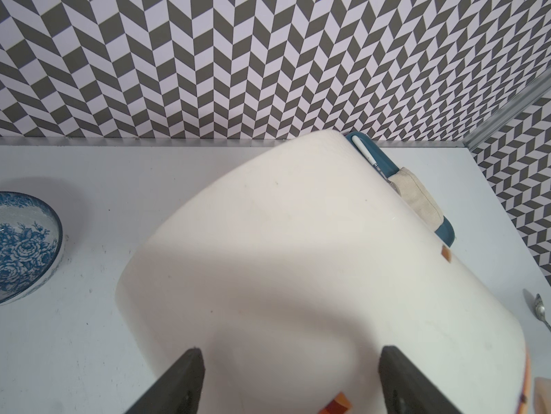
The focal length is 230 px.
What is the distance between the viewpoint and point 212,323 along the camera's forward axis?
0.326 feet

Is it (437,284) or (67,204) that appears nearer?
(437,284)

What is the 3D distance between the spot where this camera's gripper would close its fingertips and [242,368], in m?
0.017

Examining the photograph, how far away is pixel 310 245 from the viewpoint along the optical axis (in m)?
0.110

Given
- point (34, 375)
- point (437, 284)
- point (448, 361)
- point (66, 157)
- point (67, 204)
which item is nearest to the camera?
point (448, 361)

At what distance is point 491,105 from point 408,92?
0.893ft

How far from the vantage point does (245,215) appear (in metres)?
0.111

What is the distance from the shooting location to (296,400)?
0.088 meters

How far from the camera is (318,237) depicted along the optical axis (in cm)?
11.3

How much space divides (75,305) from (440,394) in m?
0.361

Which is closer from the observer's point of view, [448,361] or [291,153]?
[448,361]

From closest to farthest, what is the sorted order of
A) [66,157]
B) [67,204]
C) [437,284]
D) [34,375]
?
[437,284] → [34,375] → [67,204] → [66,157]

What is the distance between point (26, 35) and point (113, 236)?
228mm

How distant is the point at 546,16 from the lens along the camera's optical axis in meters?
0.399

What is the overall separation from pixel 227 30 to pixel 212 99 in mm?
99

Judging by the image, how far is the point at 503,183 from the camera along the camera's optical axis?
62.9 cm

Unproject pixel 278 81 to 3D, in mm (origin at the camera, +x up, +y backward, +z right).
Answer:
(190, -390, 7)

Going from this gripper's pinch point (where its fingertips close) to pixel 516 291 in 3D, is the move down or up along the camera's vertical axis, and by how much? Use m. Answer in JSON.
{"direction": "down", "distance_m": 0.109}

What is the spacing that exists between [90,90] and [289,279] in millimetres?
397

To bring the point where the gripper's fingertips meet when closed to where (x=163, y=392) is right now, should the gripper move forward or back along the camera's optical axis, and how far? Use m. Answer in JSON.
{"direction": "back", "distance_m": 0.027}

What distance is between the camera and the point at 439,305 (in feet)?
0.357

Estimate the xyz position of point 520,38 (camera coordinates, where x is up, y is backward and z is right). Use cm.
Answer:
(28.5, -42.9, 44.1)

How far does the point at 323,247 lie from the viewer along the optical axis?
0.363ft

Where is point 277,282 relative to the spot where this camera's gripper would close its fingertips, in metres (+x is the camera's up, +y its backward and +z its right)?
(0.025, -0.009, 0.000)

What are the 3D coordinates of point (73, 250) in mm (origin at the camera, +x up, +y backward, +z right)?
(-54, -298, -261)

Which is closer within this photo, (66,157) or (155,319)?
(155,319)

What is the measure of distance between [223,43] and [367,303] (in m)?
0.348
